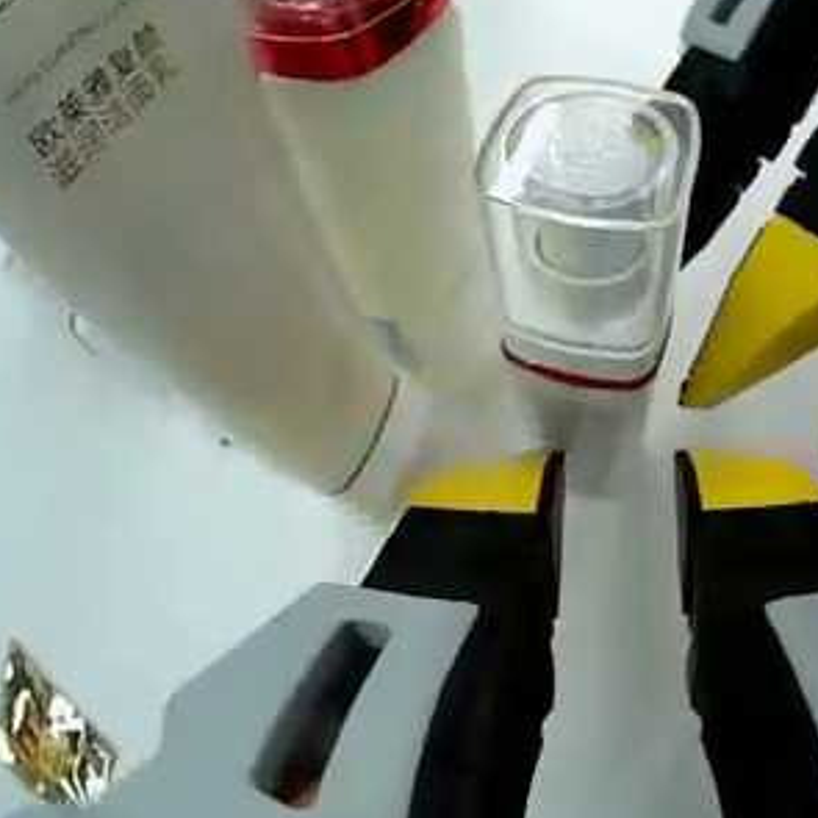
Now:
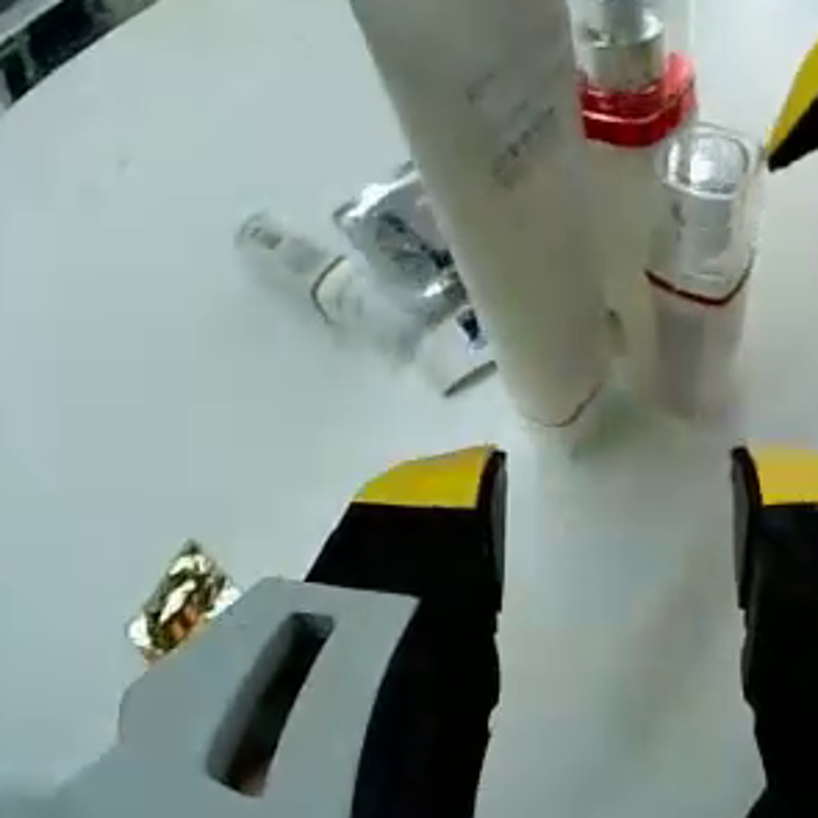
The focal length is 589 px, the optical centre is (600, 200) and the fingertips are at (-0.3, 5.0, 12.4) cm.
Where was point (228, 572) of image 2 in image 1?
[52, 679]
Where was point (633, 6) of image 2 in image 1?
out of view
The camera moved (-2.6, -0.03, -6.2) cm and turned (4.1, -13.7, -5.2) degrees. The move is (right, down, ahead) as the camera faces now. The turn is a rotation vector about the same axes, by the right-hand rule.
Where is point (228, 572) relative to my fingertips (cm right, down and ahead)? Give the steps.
Same point in image 1: (52, 679)
Lens distortion: too large to triangulate
Estimated depth ≈ 16.8 cm
Right of the camera ≈ -15.3 cm
Down from the camera ≈ 15.2 cm
Offset = (right, down, depth) - fingertips = (-15.3, 15.2, 16.8) - (-0.3, 5.0, 12.4) = (-15.0, 10.2, 4.4) cm
Would the fingertips close on that exact spot? no
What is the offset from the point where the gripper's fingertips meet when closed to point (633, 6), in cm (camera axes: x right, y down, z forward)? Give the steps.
Same point in image 1: out of view, so can't triangulate
Estimated depth ≈ 14.4 cm
Right of the camera ≈ 0.8 cm
Down from the camera ≈ -4.9 cm
Offset = (right, down, depth) - fingertips = (0.8, -4.9, 14.4) - (-0.3, 5.0, 12.4) = (1.1, -9.9, 2.0) cm
Would the fingertips close on that exact spot? no
